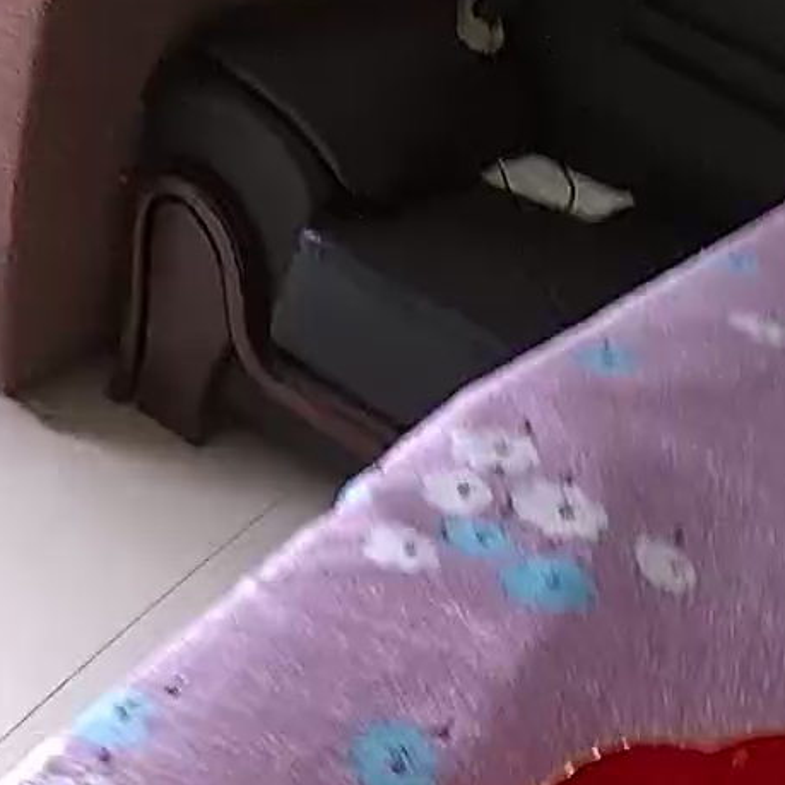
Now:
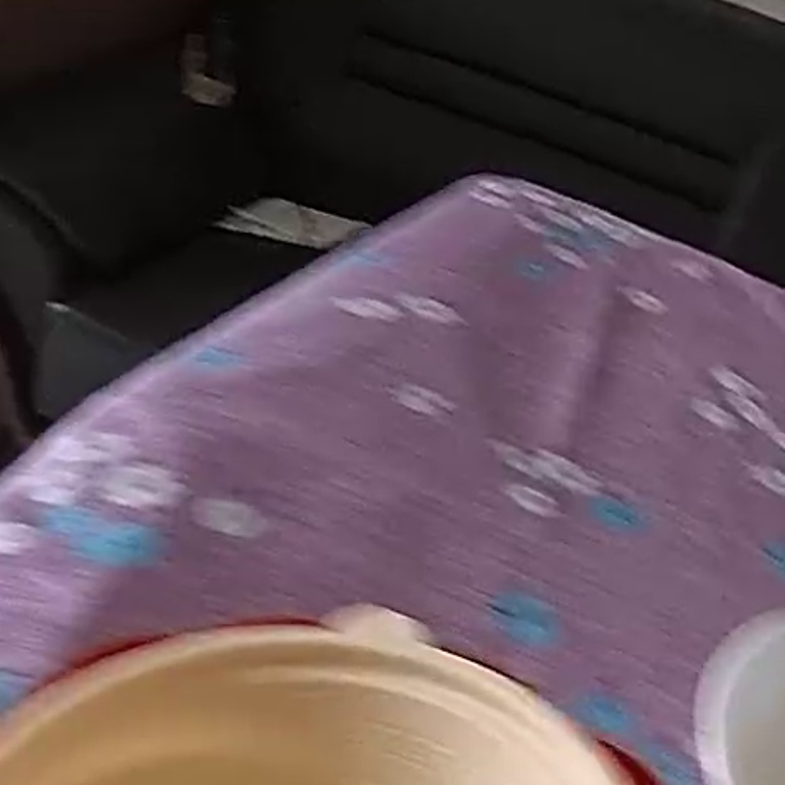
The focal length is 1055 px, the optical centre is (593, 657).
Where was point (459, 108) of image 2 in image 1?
[737, 94]
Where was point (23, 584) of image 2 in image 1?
[432, 614]
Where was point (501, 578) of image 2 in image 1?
out of view
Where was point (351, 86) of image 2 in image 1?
[629, 55]
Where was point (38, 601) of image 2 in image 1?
[455, 641]
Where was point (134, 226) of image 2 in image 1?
[397, 165]
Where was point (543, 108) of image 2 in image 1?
out of view
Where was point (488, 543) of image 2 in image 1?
out of view
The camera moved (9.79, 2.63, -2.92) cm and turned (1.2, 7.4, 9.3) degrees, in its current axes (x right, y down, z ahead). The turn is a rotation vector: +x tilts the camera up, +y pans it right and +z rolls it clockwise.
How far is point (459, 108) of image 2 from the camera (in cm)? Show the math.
Match in image 1: (737, 94)
Lens distortion: too large to triangulate
Depth: about 136.2 cm
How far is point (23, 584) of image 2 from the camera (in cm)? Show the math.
Match in image 1: (432, 614)
Lens distortion: too large to triangulate
Depth: about 28.8 cm
